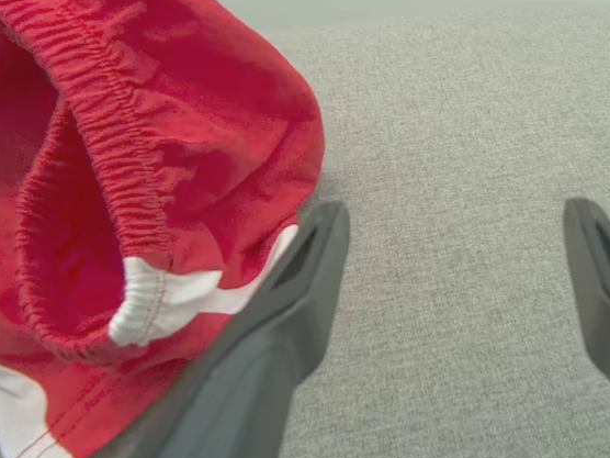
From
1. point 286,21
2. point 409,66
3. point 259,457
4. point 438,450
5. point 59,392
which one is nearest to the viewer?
point 259,457

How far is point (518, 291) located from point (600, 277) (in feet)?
0.448

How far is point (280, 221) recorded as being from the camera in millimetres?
223

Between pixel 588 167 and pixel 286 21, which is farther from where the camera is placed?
pixel 286 21

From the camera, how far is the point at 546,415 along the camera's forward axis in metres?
0.174

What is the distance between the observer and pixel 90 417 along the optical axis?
0.199 m

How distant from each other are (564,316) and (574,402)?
1.39 inches

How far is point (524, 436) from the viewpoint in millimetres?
171

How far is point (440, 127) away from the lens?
0.295 metres

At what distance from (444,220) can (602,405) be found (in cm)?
10.3

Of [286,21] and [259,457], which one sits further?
[286,21]

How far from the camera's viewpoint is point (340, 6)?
0.727 m

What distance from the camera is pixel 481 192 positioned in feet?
0.828

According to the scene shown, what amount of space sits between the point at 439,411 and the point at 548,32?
1.070ft

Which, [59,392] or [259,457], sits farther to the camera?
[59,392]

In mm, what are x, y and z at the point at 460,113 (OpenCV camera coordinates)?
(90, -67, 303)

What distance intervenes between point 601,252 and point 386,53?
0.323m

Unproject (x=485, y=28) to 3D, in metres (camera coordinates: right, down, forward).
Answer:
(0.142, -0.161, 0.403)

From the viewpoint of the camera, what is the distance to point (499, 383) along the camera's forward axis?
186mm

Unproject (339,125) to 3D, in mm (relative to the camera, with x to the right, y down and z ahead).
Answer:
(20, -59, 310)

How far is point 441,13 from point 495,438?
14.44 inches

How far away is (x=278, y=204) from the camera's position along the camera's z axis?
220 mm

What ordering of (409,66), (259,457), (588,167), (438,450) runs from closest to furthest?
(259,457), (438,450), (588,167), (409,66)
